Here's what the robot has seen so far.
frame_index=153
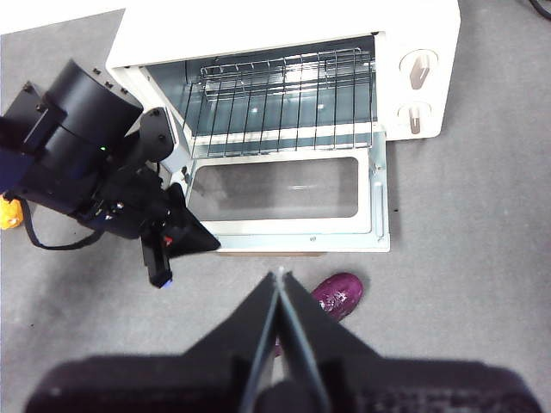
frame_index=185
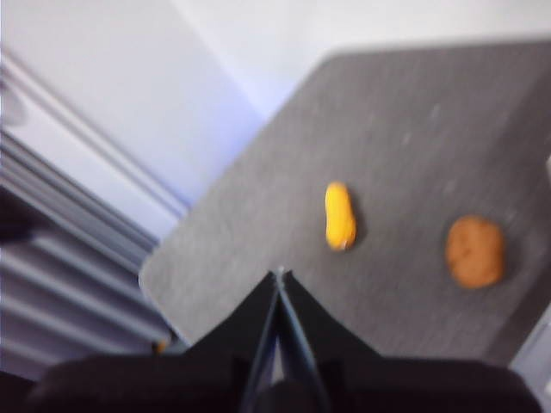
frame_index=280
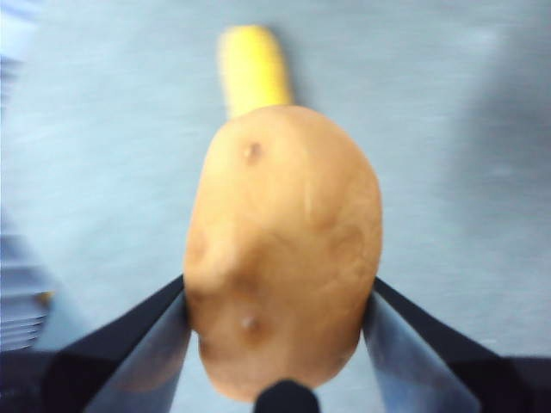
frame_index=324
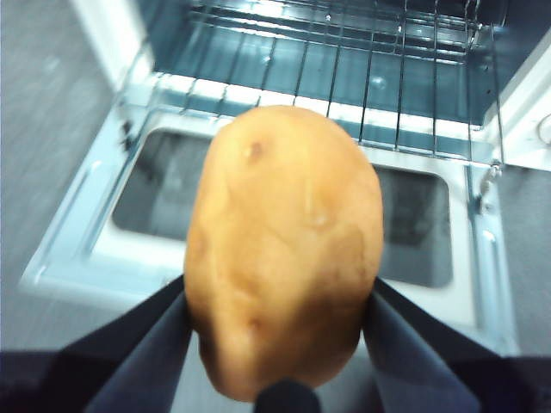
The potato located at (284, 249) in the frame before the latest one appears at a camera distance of four inches.
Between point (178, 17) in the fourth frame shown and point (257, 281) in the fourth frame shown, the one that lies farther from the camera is point (178, 17) in the fourth frame shown.
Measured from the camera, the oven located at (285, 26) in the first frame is fifteen inches away.
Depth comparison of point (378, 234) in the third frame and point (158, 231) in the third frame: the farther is point (158, 231) in the third frame.
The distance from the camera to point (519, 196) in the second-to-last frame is ten inches.
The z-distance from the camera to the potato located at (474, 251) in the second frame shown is seventeen inches.
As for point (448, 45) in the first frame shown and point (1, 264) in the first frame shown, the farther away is point (1, 264) in the first frame shown.
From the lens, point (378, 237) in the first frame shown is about seventeen inches away.
